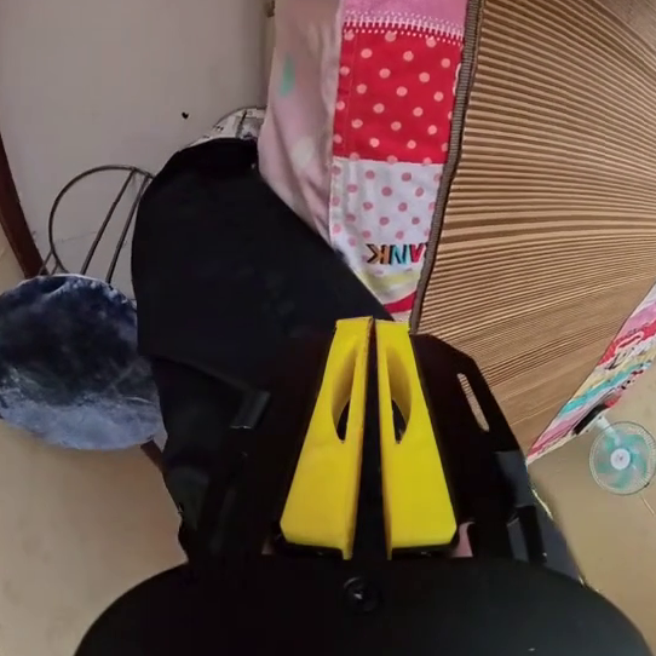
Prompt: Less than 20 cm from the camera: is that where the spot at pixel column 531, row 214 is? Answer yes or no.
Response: no

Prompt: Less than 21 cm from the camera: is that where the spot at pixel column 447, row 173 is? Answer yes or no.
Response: no

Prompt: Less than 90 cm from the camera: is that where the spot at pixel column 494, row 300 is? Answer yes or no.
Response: yes

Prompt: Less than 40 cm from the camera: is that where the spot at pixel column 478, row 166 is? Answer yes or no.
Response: yes

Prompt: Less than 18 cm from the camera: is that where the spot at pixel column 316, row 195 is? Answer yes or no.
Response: no

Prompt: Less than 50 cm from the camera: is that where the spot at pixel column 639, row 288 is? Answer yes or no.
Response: no

